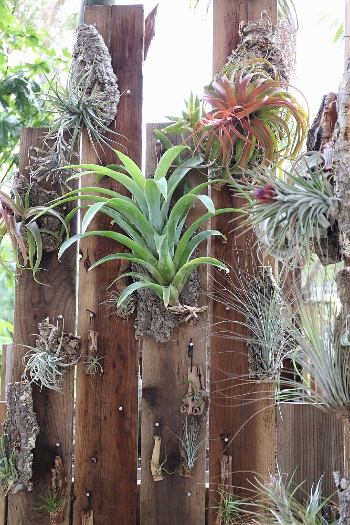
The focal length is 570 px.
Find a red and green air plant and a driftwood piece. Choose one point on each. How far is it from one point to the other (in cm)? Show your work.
Red and green air plant: pixel (247, 120), depth: about 122.2 cm
Driftwood piece: pixel (265, 298), depth: about 128.7 cm
Offset in the image plane: about 39.0 cm
Depth offset = 128.7 - 122.2 = 6.5 cm
Distance = sqrt(offset in the image plane^2 + depth offset^2) = sqrt(39.0^2 + 6.5^2) = 39.5 cm
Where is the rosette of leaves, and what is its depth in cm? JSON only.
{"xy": [150, 225], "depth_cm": 129.1}
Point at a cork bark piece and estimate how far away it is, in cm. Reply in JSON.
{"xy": [21, 432], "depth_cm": 132.1}
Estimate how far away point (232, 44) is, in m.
1.429
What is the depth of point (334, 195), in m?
1.002
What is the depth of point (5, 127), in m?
1.756
